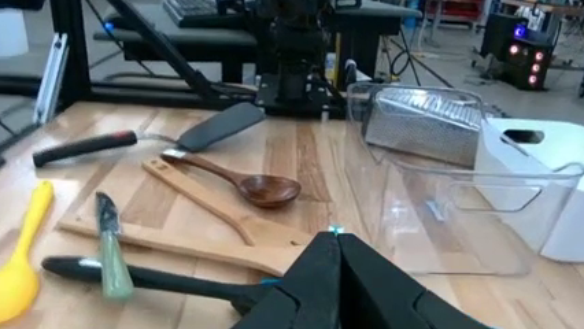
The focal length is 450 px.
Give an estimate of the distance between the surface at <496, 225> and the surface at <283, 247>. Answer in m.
0.183 metres
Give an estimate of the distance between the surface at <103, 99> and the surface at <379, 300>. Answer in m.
0.773 metres
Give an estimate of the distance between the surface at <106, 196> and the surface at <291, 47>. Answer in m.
0.380 metres
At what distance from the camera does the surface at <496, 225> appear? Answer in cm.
36.4 centimetres
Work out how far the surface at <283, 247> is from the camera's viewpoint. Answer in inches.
15.9 inches
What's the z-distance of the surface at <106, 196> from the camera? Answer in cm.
46.5 centimetres
